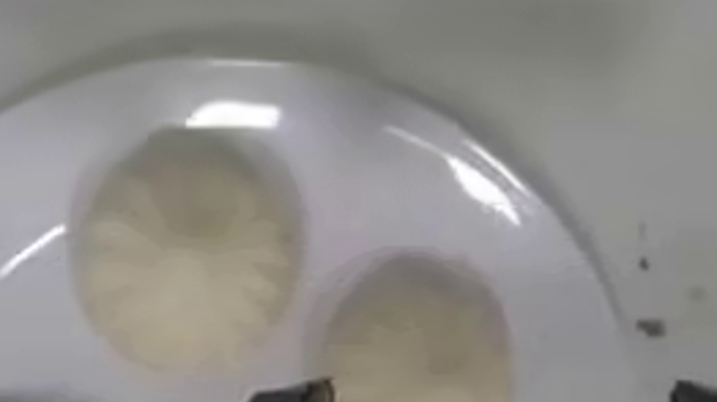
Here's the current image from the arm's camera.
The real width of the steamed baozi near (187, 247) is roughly 8.2 cm.
